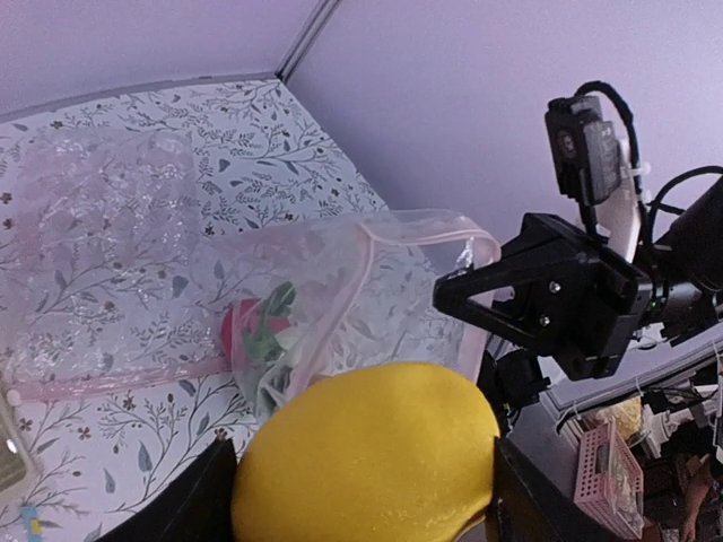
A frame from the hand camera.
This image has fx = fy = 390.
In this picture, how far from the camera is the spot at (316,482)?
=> ~74 mm
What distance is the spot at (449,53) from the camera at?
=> ~620 mm
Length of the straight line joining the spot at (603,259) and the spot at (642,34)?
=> ~540 mm
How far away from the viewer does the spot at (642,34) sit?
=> ~418 mm
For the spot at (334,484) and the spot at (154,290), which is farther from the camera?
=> the spot at (154,290)
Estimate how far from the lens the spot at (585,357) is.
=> ~176 mm
